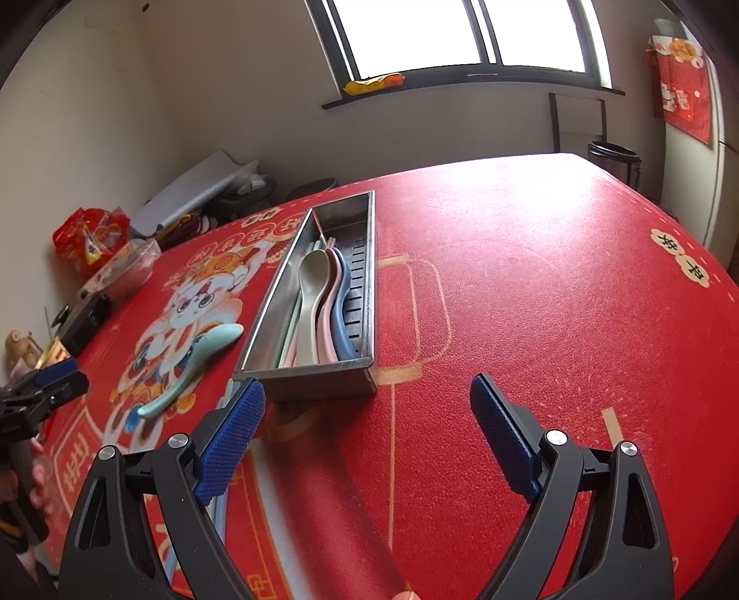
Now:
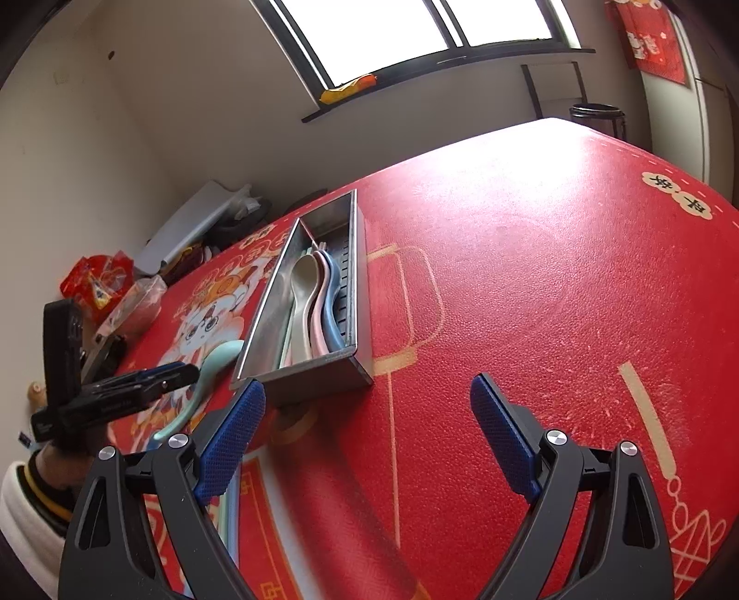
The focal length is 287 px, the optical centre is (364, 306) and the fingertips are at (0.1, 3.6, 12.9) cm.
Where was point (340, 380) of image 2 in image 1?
[347, 386]
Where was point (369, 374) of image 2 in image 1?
[375, 382]
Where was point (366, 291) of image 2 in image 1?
[376, 298]
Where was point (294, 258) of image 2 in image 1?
[303, 250]
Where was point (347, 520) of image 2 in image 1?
[342, 521]
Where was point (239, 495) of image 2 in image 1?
[229, 486]
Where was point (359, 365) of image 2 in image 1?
[369, 376]
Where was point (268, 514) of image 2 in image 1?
[259, 508]
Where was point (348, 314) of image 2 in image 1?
[364, 323]
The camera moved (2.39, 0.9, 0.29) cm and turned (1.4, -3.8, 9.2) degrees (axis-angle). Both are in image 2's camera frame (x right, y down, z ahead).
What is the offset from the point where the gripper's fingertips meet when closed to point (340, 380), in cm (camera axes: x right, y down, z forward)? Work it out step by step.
In image 1: (347, 386)
Lens distortion: small
With the camera's turn undone = (347, 386) rotated by (-1.4, 3.8, -9.2) degrees = (380, 394)
Disparity in x = 380 - 340 = 40 px
Pixels from centre = 380 - 364 = 16 px
Depth = (focal length * move right - pixels from centre * move ahead) / disparity = (287 * 2.39 - 16 * 0.29) / 40 = (685.93 - 4.64) / 40 = 681.29 / 40 = 17.0 cm
Right of the camera = (x - centre x) * depth / focal length = (340 - 364) * 17.0 / 287 = -1.4 cm
Down from the camera = (y - centre y) * depth / focal length = (380 - 306) * 17.0 / 287 = 4.4 cm
From the fingertips = (right, down, depth) - fingertips = (-1.4, 4.4, 17.0) - (0.1, 3.6, 12.9) = (-1.5, 0.8, 4.1) cm
Would the fingertips close on that exact spot? no
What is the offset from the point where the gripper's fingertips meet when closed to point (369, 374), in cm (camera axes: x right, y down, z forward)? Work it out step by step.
In image 1: (375, 382)
Lens distortion: small
With the camera's turn undone = (375, 382) rotated by (-1.4, 3.8, -9.2) degrees = (407, 386)
Disparity in x = 407 - 369 = 38 px
Pixels from centre = 407 - 364 = 43 px
Depth = (focal length * move right - pixels from centre * move ahead) / disparity = (287 * 2.39 - 43 * 0.29) / 38 = (685.93 - 12.47) / 38 = 673.46 / 38 = 17.7 cm
Right of the camera = (x - centre x) * depth / focal length = (369 - 364) * 17.7 / 287 = 0.3 cm
Down from the camera = (y - centre y) * depth / focal length = (374 - 306) * 17.7 / 287 = 4.2 cm
From the fingertips = (right, down, depth) - fingertips = (0.3, 4.2, 17.7) - (0.1, 3.6, 12.9) = (0.2, 0.6, 4.8) cm
Would the fingertips close on that exact spot? no
